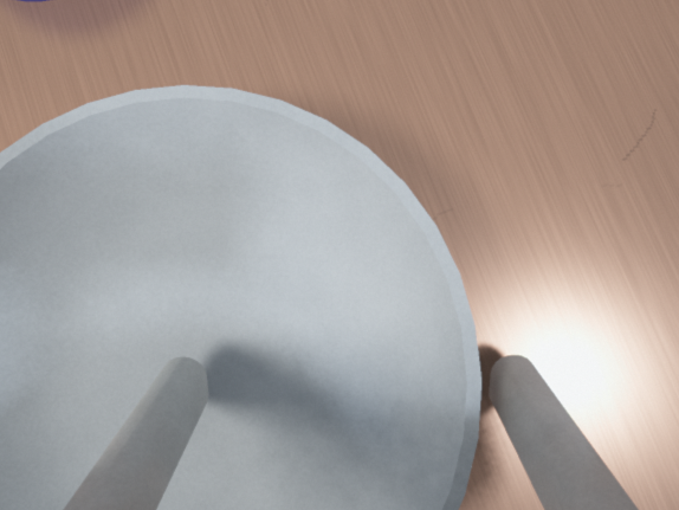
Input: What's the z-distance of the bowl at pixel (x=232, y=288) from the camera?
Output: It's roughly 12.7cm from the lens.
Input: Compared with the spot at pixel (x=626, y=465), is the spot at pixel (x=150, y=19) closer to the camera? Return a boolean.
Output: false
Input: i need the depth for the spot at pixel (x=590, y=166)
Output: Approximately 12.8cm.
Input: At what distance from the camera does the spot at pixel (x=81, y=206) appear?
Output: 12.5cm from the camera.
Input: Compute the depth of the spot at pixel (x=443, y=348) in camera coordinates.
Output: Roughly 10.8cm from the viewpoint.
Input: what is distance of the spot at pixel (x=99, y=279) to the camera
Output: Somewhere near 13.0cm.
